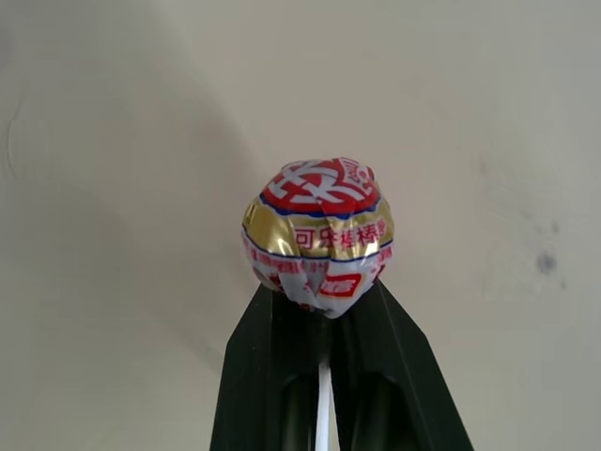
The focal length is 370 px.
Input: Depth to the point at x=519, y=253, please. Measure in inches. Reply in plain English.
Output: The distance from the camera to the point at x=519, y=253 is 5.6 in.
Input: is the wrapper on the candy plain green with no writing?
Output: no, the wrapper is red, gold and white with writing printed on it.
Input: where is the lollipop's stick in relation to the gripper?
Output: between the gripper fingers
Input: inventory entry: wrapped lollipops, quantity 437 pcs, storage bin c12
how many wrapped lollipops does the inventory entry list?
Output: 437 pcs
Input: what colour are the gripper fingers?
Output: black
